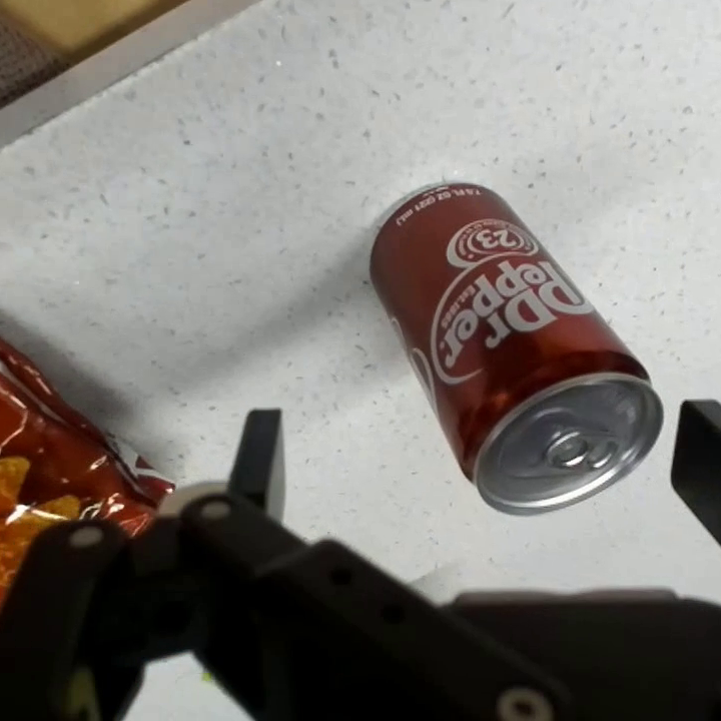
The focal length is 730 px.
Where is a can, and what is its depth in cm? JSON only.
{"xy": [533, 379], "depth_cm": 18.2}
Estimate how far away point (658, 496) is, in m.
0.431
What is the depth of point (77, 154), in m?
0.219
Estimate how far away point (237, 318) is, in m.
0.271
